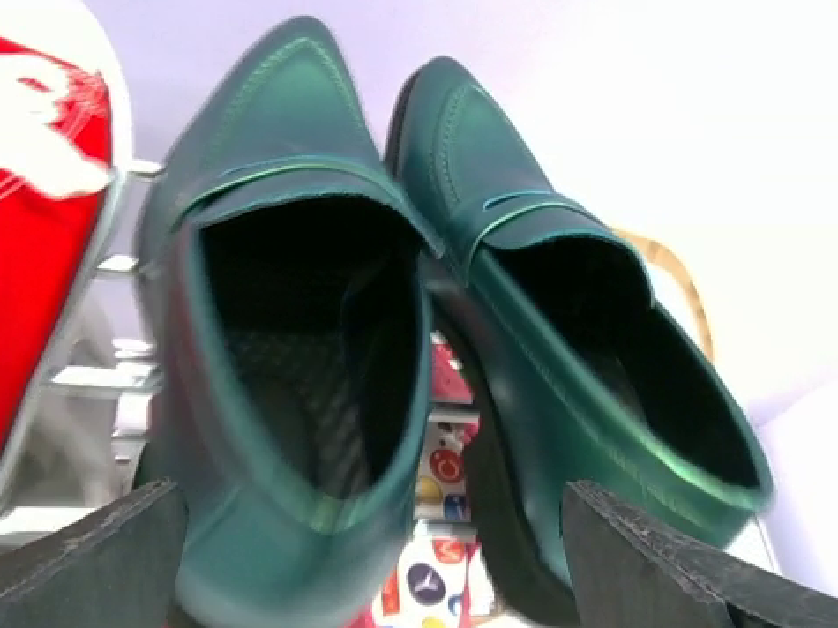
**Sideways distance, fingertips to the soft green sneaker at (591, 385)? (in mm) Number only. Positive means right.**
+70

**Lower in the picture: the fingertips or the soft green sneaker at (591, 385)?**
The fingertips.

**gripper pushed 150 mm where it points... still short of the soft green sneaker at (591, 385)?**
No.

